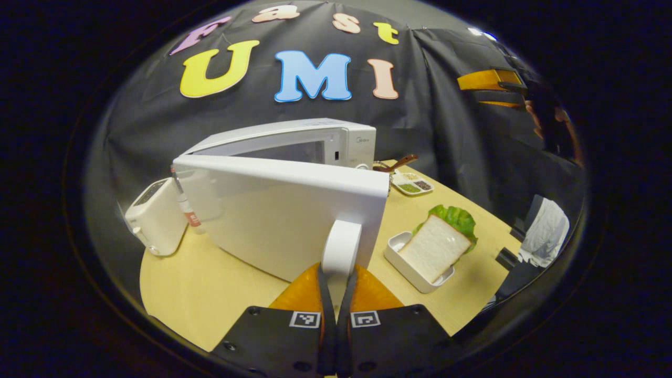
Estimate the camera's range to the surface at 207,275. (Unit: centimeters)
25.1
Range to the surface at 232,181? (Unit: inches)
5.8
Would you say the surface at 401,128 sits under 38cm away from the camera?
No
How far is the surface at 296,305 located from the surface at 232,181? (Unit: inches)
5.5
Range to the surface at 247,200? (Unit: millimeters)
155
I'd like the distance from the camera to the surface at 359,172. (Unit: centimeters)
13.0
